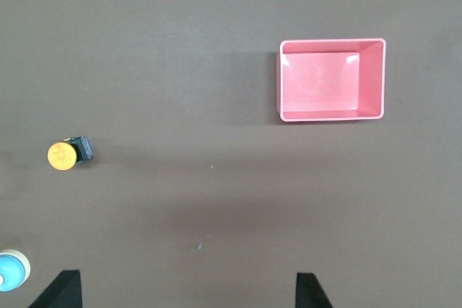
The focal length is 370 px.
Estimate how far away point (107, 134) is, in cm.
57.1
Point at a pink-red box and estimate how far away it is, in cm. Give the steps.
Position in the image: (330, 80)
Edges: (331, 40), (331, 120)
Size in pixels = 120 - 40 = 80 px
True size: about 11.3 cm
Distance = focal length * true size / size in pixels = 370 * 11.3 / 80 = 52.3 cm
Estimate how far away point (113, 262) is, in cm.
59.9
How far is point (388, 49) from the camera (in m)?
0.56
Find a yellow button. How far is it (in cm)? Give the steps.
Position in the image: (61, 156)
Edges: (52, 146), (72, 166)
Size in pixels = sqrt((72 - 52)^2 + (166 - 146)^2) = 28 px
True size: about 3.8 cm
Distance = focal length * true size / size in pixels = 370 * 3.8 / 28 = 50.2 cm
